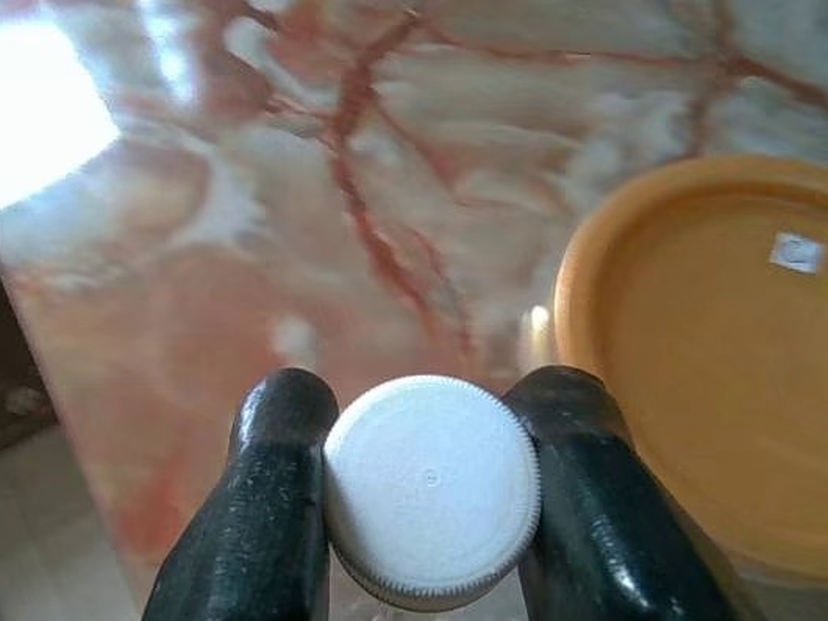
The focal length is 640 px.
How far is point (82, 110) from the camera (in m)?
0.28
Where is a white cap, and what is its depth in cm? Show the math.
Pixel: (430, 460)
Edge pixels: (432, 376), (432, 610)
Size in pixels = 610 − 376 = 234 px
Actual size ≈ 3.0 cm
Depth = focal length × actual size ÷ size in pixels = 640 × 3.0 ÷ 234 = 8.2 cm
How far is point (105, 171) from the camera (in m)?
0.27
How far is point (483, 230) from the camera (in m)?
0.25
